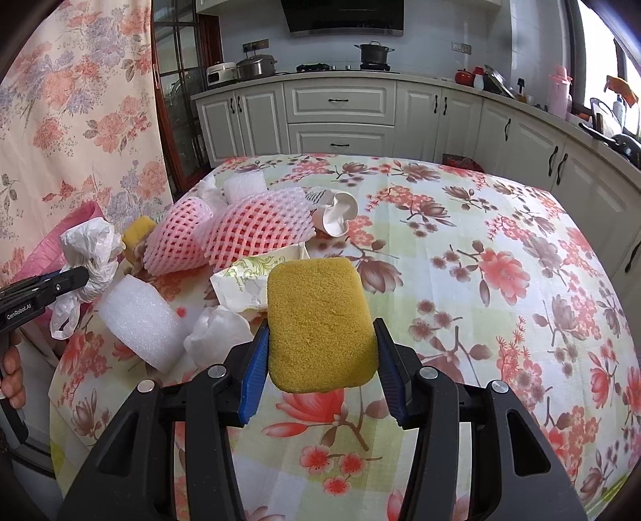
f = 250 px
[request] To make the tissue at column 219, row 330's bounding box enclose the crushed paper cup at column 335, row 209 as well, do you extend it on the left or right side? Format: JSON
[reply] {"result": "right"}
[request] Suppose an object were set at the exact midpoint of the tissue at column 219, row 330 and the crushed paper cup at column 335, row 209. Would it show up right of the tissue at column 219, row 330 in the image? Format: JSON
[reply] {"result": "yes"}
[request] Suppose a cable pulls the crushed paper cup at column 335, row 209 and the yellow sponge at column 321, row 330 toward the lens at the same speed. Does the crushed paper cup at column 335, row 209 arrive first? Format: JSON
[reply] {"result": "no"}
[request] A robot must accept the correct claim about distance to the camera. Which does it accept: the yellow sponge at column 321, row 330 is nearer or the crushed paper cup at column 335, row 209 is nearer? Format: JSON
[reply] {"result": "the yellow sponge is nearer"}
